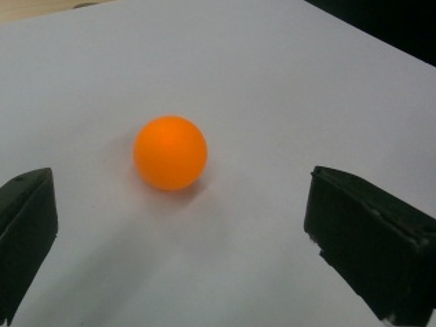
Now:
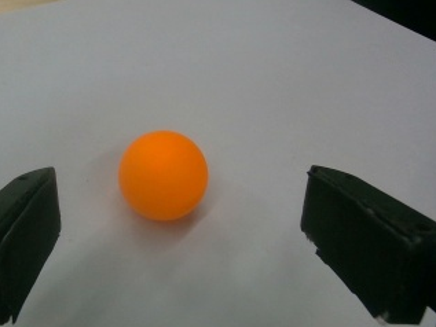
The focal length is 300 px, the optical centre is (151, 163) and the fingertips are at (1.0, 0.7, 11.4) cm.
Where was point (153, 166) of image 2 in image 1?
[163, 143]
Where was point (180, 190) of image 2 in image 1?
[185, 162]
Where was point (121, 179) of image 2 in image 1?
[136, 156]
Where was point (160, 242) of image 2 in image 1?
[167, 209]
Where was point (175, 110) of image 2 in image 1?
[177, 105]
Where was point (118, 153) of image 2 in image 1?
[132, 135]
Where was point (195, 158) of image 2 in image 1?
[197, 139]
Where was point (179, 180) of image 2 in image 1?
[184, 154]
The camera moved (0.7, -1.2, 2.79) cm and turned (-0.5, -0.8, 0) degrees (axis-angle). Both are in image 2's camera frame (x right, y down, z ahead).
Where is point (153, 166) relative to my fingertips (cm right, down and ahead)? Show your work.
Match in image 1: (163, 143)
Lens distortion: small
Without the rotation = (163, 143) rotated by (0.5, 0.8, 0) degrees = (167, 140)
Disparity in y = 140 − 166 = -26 px
Pixels from centre = 140 − 163 = -23 px
Depth = (focal length × move down − pixels from centre × move ahead) ÷ disparity = (300 × (-1.2) − (-23) × 2.79) ÷ (-26) = (-360 − (-64.17)) ÷ (-26) = -295.83 ÷ (-26) = 11.4 cm
Right of the camera = (x − centre x) × depth ÷ focal length = (153 − 151) × 11.4 ÷ 300 = 0.1 cm
Down from the camera = (y − centre y) × depth ÷ focal length = (166 − 163) × 11.4 ÷ 300 = 0.1 cm
Offset = (right, down, depth) − fingertips = (0.1, 0.1, 11.4) − (1.0, 0.7, 11.4) = (-0.9, -0.6, 0.0) cm
Between the fingers? yes
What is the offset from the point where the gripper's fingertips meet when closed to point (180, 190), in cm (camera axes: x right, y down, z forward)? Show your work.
Match in image 1: (185, 162)
Lens distortion: small
Without the rotation = (185, 162) rotated by (0.5, 0.8, 0) degrees = (189, 159)
Disparity in y = 159 − 190 = -31 px
Pixels from centre = 159 − 163 = -4 px
Depth = (focal length × move down − pixels from centre × move ahead) ÷ disparity = (300 × (-1.2) − (-4) × 2.79) ÷ (-31) = (-360 − (-11.16)) ÷ (-31) = -348.84 ÷ (-31) = 11.3 cm
Right of the camera = (x − centre x) × depth ÷ focal length = (180 − 151) × 11.3 ÷ 300 = 1.1 cm
Down from the camera = (y − centre y) × depth ÷ focal length = (190 − 163) × 11.3 ÷ 300 = 1.0 cm
Offset = (right, down, depth) − fingertips = (1.1, 1.0, 11.3) − (1.0, 0.7, 11.4) = (0.1, 0.3, -0.1) cm
Between the fingers? yes
